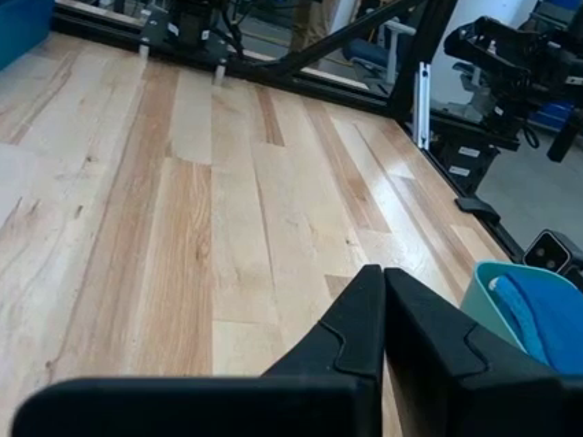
The spot at (214, 69) is at a depth of 69.3 centimetres.
Seen from the camera, the spot at (382, 129) lies at a depth of 72.0 centimetres.
Going straight from the spot at (313, 186) to the spot at (473, 339) covers 42.1 centimetres.
Of the pair the spot at (469, 403) and the spot at (211, 3), the one farther out is the spot at (211, 3).
In camera coordinates, the spot at (313, 186) has a depth of 48.3 centimetres.
From the lens, the spot at (473, 339) is about 6.5 centimetres away.
